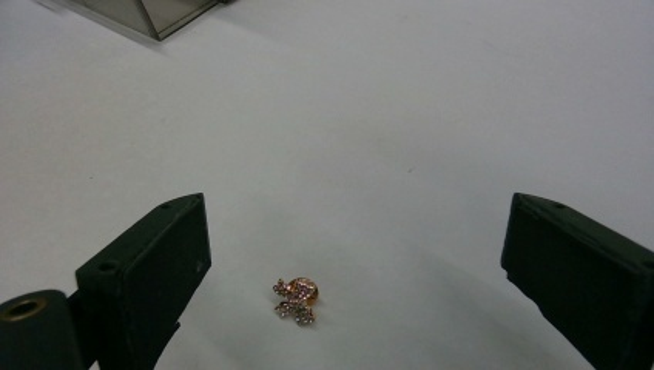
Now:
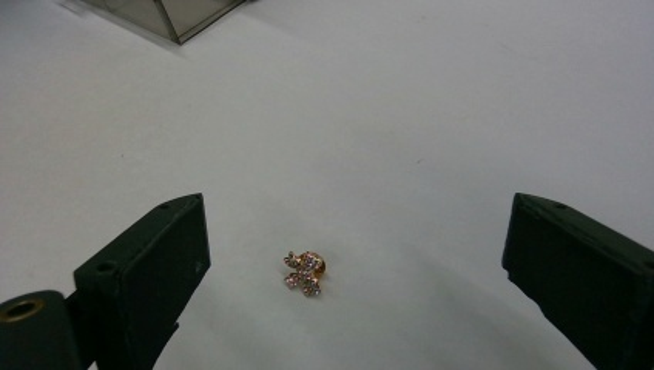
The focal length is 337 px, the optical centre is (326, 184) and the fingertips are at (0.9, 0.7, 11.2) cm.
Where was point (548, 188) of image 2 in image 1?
[546, 187]
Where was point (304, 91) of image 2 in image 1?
[288, 94]
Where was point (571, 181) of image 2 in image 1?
[568, 181]
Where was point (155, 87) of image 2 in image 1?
[135, 89]
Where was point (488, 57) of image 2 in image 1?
[475, 57]
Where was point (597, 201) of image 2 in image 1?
[596, 201]
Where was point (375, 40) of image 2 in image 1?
[357, 41]
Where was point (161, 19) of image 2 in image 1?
[139, 14]
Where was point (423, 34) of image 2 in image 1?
[406, 34]
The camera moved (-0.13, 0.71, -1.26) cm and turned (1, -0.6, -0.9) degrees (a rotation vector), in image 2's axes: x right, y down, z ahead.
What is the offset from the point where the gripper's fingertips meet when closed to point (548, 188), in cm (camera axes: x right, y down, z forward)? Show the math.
Same point in image 1: (546, 187)
Lens distortion: small
With the camera's turn undone = (546, 187) rotated by (-1, 0.6, 0.9) degrees = (551, 196)
Parallax in y = 196 − 188 = 8 px, too small to triangulate
Depth ≈ 14.5 cm
Right of the camera ≈ 9.7 cm
Down from the camera ≈ 0.2 cm
From the fingertips = (right, down, depth) − fingertips = (9.7, 0.2, 14.5) − (0.9, 0.7, 11.2) = (8.8, -0.5, 3.3) cm
Is that point where the fingertips would close? no
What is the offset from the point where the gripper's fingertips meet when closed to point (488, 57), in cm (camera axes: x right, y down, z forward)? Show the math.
Same point in image 1: (475, 57)
Lens distortion: small
With the camera's turn undone = (475, 57) rotated by (-1, 0.6, 0.9) degrees = (480, 65)
Parallax in x = 480 − 488 = -8 px, too small to triangulate
Depth ≈ 20.2 cm
Right of the camera = (x − centre x) × depth ÷ focal length = (488 − 326) × 20.2 ÷ 337 = 9.7 cm
Down from the camera = (y − centre y) × depth ÷ focal length = (57 − 184) × 20.2 ÷ 337 = -7.6 cm
From the fingertips = (right, down, depth) − fingertips = (9.7, -7.6, 20.2) − (0.9, 0.7, 11.2) = (8.8, -8.3, 9.0) cm
Is that point where the fingertips would close? no
